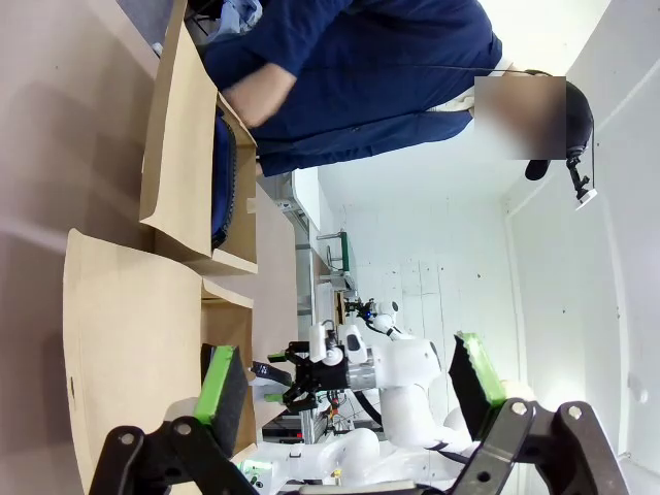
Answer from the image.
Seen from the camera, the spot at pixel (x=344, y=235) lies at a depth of 244 centimetres.
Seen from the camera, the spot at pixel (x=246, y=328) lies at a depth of 59 centimetres.
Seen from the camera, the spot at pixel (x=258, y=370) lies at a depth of 63 centimetres.
